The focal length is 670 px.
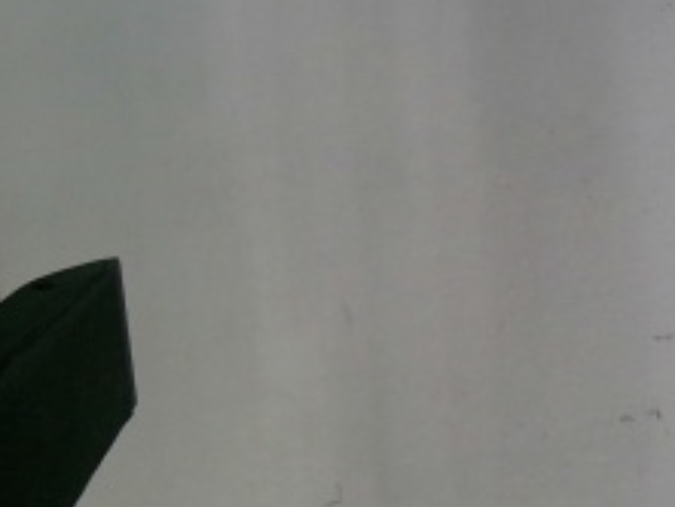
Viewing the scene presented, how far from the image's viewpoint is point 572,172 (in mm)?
223

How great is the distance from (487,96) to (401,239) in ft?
0.185

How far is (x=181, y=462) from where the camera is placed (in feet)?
0.748

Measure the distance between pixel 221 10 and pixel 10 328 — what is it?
0.166 m

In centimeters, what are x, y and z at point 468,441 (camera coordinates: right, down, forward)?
(4.6, 6.5, 22.9)

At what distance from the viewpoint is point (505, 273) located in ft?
0.739

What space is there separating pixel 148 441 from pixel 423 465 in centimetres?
9.4

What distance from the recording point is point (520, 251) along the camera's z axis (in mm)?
225

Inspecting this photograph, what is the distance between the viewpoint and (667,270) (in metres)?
0.226

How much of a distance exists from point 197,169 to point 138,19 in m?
0.052

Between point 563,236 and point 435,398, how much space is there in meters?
0.071

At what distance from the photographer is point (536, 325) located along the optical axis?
22.6 centimetres

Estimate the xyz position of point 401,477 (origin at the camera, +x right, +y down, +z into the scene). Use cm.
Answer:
(2.3, 7.8, 22.9)

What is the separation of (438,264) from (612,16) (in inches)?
4.06

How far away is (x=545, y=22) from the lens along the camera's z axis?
0.219 m

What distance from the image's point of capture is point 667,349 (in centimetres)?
22.8

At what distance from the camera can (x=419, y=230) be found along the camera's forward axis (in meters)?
0.224

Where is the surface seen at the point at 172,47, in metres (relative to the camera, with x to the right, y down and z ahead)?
(-0.053, -0.067, 0.219)
